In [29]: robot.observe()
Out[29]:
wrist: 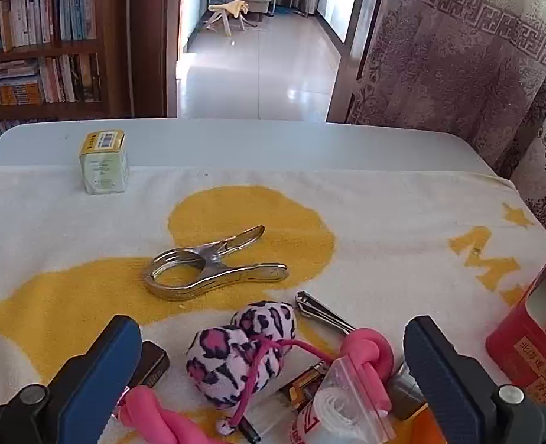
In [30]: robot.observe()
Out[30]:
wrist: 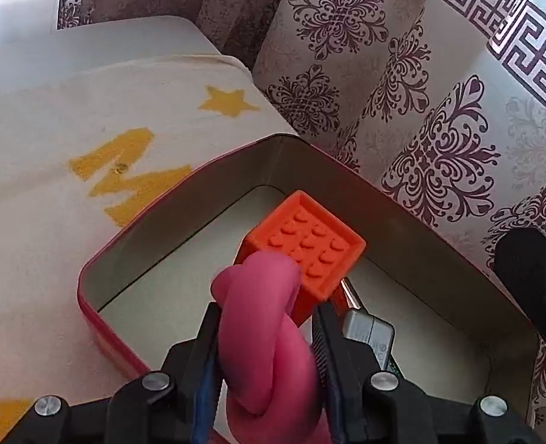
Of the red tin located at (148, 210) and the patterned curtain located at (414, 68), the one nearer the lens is the red tin.
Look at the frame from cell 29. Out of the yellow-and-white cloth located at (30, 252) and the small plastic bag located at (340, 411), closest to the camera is the small plastic bag.
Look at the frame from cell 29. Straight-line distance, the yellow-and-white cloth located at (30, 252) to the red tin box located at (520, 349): 444 mm.
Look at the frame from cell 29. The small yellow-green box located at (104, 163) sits 342 mm from the camera.
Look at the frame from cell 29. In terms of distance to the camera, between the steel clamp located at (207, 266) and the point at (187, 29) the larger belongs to the point at (187, 29).
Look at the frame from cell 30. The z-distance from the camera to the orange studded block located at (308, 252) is 197 mm.
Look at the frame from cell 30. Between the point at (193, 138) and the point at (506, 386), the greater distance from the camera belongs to the point at (193, 138).
